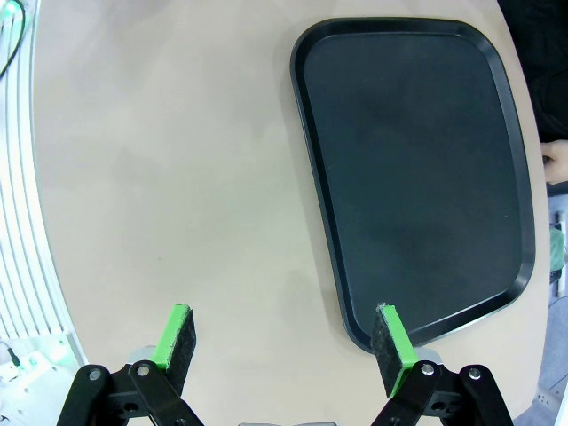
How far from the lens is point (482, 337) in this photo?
0.334m

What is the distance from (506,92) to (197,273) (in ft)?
1.331

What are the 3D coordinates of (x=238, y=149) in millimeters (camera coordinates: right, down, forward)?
(-43, -65, 284)

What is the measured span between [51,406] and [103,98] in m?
0.439

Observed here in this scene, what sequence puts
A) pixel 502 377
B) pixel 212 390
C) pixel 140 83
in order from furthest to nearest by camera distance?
pixel 502 377 → pixel 212 390 → pixel 140 83

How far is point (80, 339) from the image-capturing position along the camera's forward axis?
281 mm

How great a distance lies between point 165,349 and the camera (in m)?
0.097

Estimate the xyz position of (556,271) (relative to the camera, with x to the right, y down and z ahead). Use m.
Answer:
(1.425, 0.262, 1.233)

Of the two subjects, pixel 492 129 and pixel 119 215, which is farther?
pixel 492 129

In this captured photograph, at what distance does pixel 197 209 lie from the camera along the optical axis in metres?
0.285

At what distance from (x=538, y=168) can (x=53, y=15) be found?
0.635 meters

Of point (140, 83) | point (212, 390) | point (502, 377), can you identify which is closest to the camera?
point (140, 83)

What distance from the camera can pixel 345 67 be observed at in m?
0.285

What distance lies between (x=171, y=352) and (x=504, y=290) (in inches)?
15.30

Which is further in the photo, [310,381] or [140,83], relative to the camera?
[310,381]

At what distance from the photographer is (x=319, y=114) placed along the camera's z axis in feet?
0.939

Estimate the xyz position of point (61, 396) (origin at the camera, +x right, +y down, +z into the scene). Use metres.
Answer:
(-0.356, 0.278, 0.364)

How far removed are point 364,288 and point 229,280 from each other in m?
0.130

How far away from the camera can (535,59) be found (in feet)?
0.993

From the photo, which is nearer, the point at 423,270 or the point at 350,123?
the point at 350,123

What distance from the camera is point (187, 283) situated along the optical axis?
28.9 centimetres

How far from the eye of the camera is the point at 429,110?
29.8 cm

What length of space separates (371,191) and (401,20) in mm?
190
